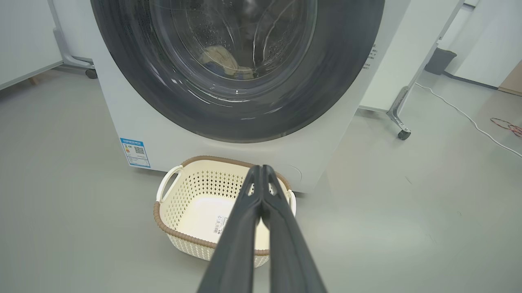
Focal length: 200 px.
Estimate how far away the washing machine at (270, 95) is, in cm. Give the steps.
Actual size ≈ 58.4 cm
Edges: (104, 95), (363, 95)
Apparent size = 363 − 104 = 259 px
Depth = focal length × actual size ÷ apparent size = 200 × 58.4 ÷ 259 = 45.1 cm
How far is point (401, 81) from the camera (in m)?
1.051
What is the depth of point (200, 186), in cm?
57.7
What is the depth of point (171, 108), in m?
0.432
